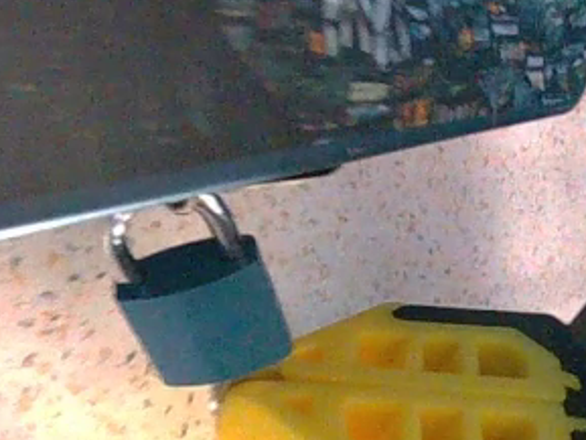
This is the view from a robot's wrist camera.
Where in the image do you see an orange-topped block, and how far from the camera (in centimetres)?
I'd need a view that shows the orange-topped block, and this one doesn't.

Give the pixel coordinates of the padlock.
[201, 313]

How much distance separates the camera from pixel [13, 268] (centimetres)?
That's 14.6 cm.

